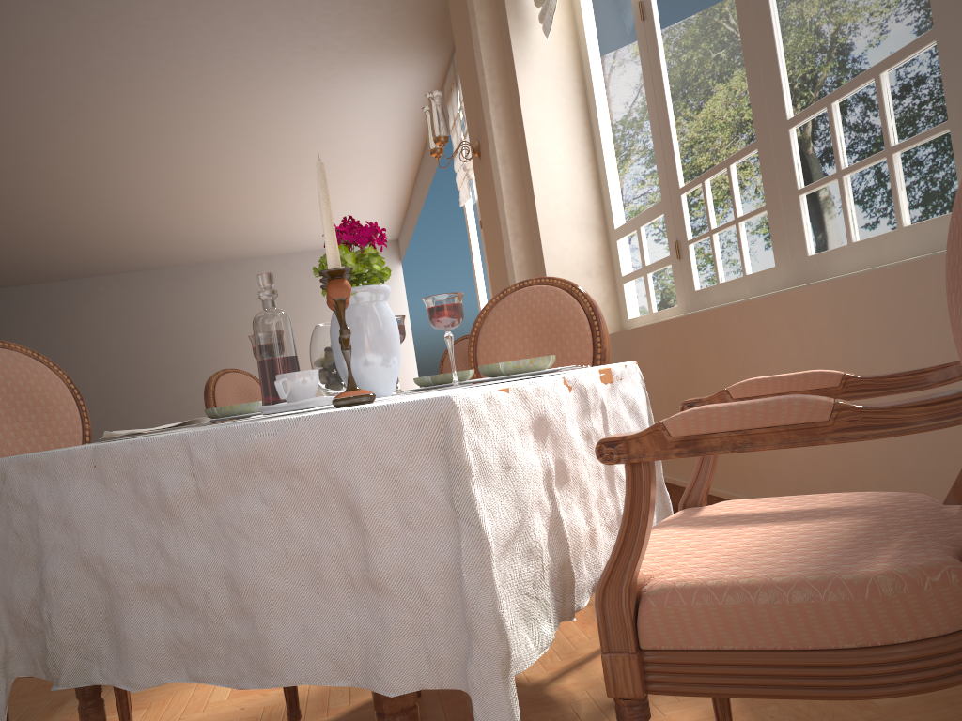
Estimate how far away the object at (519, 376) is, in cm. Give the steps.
Edge pixels: (468, 382), (584, 367)
Real size ≈ 17.5 cm
Size in the image = sqrt((584 - 468)^2 + (382 - 367)^2) = 117 px
Focal length ≈ 830 px
Distance = focal length * real size / size in the image = 830 * 17.5 / 117 = 124.1 cm
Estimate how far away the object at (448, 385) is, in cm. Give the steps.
Edge pixels: (404, 391), (494, 379)
Real size ≈ 17.3 cm
Size in the image = sqrt((494 - 404)^2 + (391 - 379)^2) = 91 px
Distance = focal length * real size / size in the image = 830 * 17.3 / 91 = 157.8 cm
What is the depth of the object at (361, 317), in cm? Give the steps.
Edge pixels: (353, 218), (369, 389)
Real size ≈ 27.2 cm
Size in the image = sqrt((369 - 353)^2 + (389 - 218)^2) = 172 px
Distance = focal length * real size / size in the image = 830 * 27.2 / 172 = 131.3 cm
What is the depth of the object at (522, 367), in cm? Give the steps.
Edge pixels: (480, 372), (555, 361)
Real size ≈ 11.4 cm
Size in the image = sqrt((555 - 480)^2 + (372 - 361)^2) = 76 px
Distance = focal length * real size / size in the image = 830 * 11.4 / 76 = 124.5 cm
